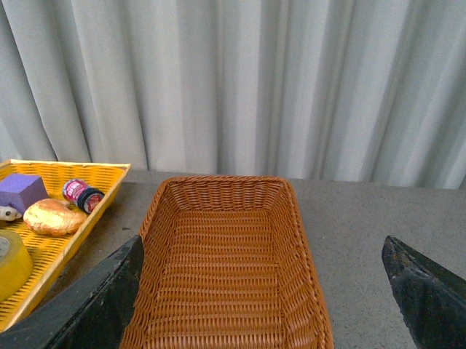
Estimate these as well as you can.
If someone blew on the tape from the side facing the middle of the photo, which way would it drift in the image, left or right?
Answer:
left
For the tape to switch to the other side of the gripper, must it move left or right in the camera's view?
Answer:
right
